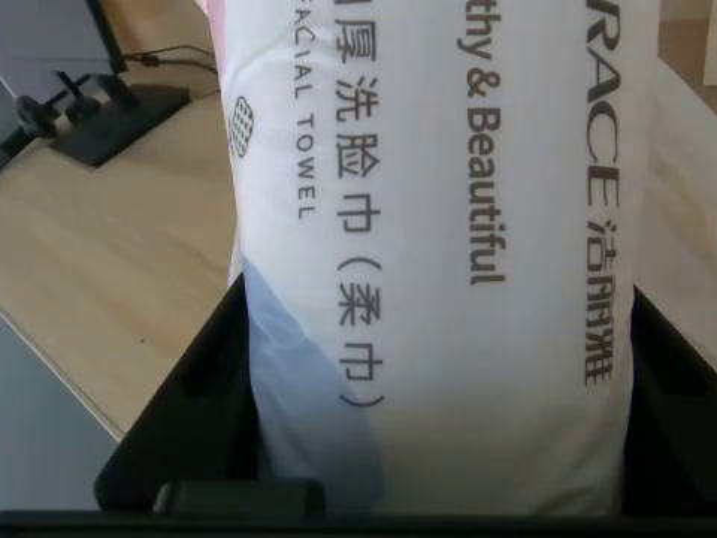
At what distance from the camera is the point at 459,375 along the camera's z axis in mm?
73

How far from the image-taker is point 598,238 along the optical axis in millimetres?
72

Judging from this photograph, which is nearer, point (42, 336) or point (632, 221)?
point (632, 221)

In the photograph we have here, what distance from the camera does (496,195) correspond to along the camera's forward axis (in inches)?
2.75

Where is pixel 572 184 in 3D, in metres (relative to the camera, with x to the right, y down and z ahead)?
(0.032, -0.013, 0.070)

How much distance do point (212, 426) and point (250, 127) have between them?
0.047 m

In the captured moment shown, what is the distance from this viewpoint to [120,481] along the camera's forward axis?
0.068 m

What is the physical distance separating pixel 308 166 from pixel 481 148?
0.026 meters

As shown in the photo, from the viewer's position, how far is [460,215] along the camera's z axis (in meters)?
0.071

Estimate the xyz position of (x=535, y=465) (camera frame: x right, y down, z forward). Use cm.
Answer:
(2.8, 3.1, 7.5)

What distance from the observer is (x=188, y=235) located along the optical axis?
1.481 feet

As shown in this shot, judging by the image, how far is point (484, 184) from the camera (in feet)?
0.229

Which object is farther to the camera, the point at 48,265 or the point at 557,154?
the point at 48,265

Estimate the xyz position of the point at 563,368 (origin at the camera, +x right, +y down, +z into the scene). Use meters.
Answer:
(0.032, 0.015, 0.073)

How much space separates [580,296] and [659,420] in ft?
0.081

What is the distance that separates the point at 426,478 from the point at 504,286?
0.033m

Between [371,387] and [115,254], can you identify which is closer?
[371,387]

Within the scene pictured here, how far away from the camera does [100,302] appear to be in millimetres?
413

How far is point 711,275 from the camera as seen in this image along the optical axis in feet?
0.686
